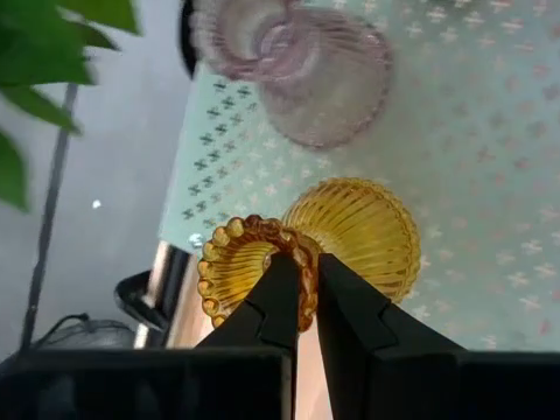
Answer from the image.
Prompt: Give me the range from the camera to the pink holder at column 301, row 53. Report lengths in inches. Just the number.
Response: 6.0

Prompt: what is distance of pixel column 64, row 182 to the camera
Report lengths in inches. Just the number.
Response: 66.9

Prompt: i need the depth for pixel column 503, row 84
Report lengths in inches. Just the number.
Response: 6.6

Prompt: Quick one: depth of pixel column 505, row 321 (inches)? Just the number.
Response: 6.8

